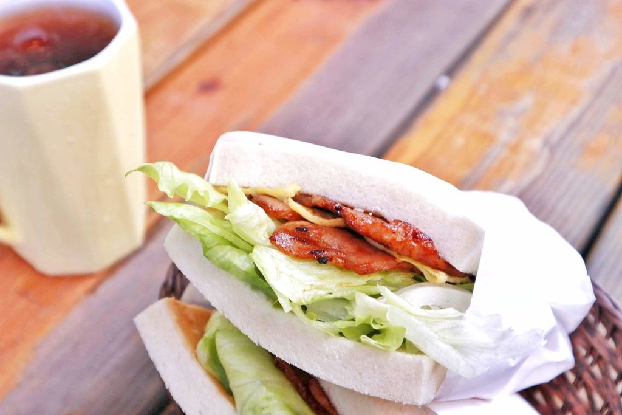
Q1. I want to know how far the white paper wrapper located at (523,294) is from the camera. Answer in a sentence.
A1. From the viewpoint of this photo, the white paper wrapper located at (523,294) is 0.33 m away.

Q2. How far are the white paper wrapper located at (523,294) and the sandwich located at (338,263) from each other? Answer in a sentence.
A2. The distance of the white paper wrapper located at (523,294) from the sandwich located at (338,263) is about 0.06 m.

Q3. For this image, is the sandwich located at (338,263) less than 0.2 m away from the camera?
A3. Nope

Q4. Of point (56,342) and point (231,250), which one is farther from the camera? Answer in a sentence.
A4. Ranking point (231,250) and point (56,342) by depth, the farther comes out as point (56,342).

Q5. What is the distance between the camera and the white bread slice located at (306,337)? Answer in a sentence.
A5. Seen from the camera, the white bread slice located at (306,337) lies at a depth of 0.33 m.

